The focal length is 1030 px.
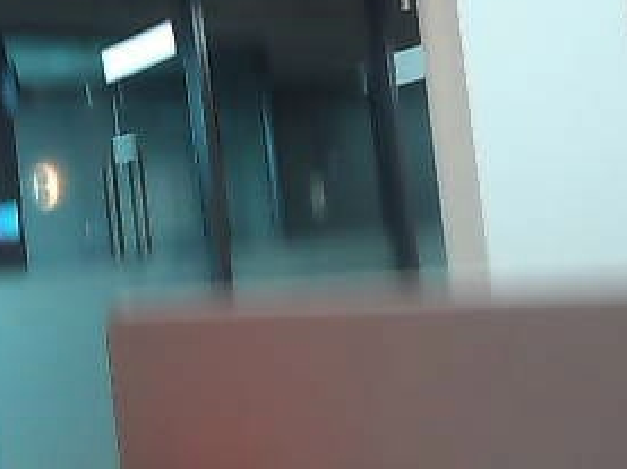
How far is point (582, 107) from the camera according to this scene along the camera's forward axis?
1.91 metres

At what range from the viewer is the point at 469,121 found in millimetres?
1980

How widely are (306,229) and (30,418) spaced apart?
47.33 inches

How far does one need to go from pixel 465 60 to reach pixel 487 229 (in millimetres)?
321

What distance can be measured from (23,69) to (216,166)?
28.92 inches

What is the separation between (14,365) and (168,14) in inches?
53.66

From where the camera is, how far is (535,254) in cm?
195.9

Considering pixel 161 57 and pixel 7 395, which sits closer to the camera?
pixel 7 395

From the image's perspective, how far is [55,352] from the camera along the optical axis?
10.669 feet

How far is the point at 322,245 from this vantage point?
3.79m

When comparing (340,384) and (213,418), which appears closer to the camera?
(340,384)

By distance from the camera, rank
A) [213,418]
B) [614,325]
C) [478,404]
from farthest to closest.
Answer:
[213,418]
[478,404]
[614,325]

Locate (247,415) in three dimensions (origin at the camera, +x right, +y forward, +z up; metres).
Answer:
(-0.060, 0.942, -0.165)

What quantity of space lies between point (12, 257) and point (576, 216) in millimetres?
1906

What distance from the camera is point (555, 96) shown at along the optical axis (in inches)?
75.72

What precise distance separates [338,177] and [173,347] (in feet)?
9.43

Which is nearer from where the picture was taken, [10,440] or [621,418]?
[621,418]

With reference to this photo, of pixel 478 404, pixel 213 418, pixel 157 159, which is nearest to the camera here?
pixel 478 404

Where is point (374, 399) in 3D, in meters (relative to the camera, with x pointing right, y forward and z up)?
(0.047, 0.821, -0.129)

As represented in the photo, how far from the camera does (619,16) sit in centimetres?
187.1

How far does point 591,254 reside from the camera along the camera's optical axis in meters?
1.92

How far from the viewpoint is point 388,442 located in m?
0.82

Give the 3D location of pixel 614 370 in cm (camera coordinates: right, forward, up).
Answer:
(18.2, 66.4, -8.3)
